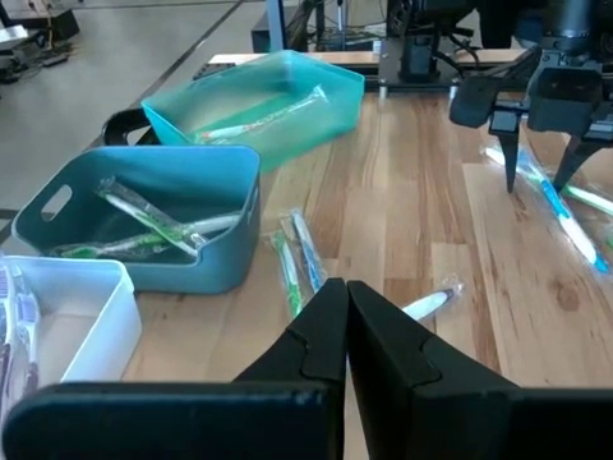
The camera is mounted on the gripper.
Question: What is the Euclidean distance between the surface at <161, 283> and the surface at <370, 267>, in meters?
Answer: 0.190 meters

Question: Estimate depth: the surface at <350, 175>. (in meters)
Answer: 0.503 meters

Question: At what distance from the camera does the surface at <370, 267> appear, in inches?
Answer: 15.3 inches

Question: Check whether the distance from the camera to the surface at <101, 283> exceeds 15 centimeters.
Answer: yes

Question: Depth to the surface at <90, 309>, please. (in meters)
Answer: 0.364 meters

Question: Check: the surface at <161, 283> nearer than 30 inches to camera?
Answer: yes

